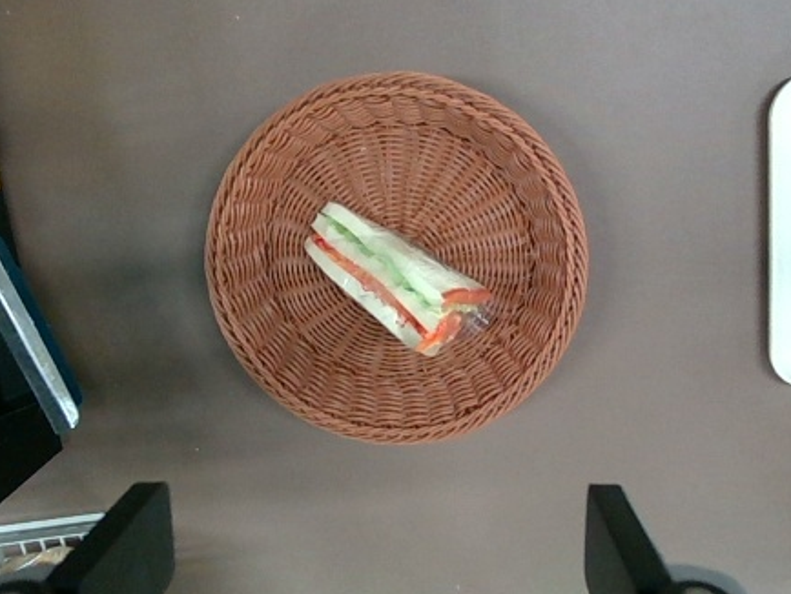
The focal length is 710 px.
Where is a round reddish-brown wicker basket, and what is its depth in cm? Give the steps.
Location: (418, 150)
Edge pixels: (263, 124), (530, 391)
Apparent size = √((530 - 263)² + (391 - 124)²) = 378 px
Physical size ≈ 29.2 cm
Distance = focal length × physical size / apparent size = 710 × 29.2 / 378 = 54.8 cm
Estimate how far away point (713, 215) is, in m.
0.583
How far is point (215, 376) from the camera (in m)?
0.627
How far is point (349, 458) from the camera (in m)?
0.646
